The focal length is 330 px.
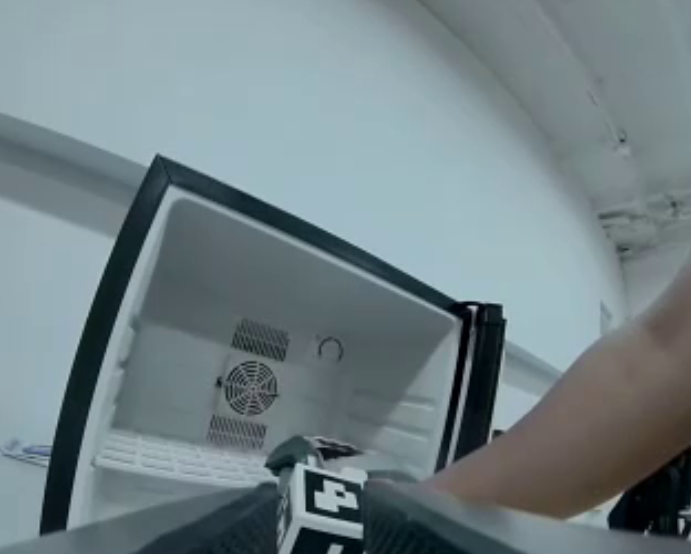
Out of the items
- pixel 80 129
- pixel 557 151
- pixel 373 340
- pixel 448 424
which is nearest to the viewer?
pixel 448 424

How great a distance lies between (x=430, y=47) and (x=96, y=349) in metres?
1.956

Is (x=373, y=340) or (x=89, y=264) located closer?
(x=373, y=340)

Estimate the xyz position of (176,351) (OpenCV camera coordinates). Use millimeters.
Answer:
(-227, 96, 406)

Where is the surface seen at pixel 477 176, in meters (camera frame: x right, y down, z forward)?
(0.628, -0.488, 1.546)

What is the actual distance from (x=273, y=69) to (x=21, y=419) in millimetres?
1249

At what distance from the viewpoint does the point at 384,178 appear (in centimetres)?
118.8

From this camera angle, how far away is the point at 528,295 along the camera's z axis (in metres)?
1.648

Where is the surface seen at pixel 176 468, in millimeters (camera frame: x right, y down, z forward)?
(-158, 177, 257)

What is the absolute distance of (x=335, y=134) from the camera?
3.613 ft

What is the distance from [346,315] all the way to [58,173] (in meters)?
0.884

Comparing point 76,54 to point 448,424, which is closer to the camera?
point 448,424

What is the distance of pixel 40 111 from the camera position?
1.982ft

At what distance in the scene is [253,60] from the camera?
97.4 centimetres

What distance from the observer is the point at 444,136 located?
1.453 m

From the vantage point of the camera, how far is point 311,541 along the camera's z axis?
173mm

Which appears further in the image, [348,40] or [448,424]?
[348,40]

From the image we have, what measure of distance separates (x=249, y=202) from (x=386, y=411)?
34.9 cm

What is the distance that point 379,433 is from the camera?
0.461 meters

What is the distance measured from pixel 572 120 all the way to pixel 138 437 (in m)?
2.877

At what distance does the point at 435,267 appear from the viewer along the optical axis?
4.122ft

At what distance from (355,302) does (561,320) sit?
6.480 feet

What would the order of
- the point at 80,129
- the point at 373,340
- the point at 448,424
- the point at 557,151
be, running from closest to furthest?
the point at 448,424 < the point at 373,340 < the point at 80,129 < the point at 557,151
